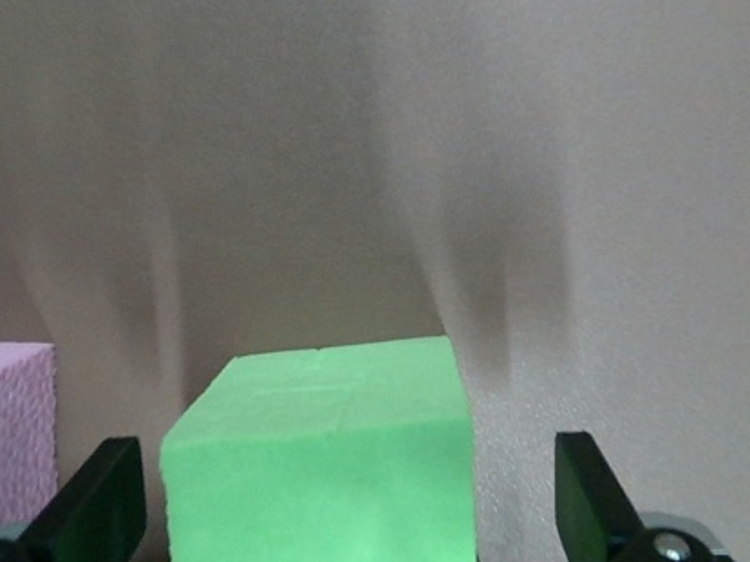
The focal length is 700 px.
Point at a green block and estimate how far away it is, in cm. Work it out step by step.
Pixel: (317, 468)
Opposite edges: (166, 491), (473, 478)
Apparent span = sqrt((473 - 166)^2 + (491 - 478)^2) = 307 px
Real span: about 5.4 cm
Depth = focal length * real span / apparent span = 700 * 5.4 / 307 = 12.3 cm
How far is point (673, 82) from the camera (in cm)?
18.5
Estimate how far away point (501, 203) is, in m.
0.185
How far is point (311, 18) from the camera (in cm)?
18.3
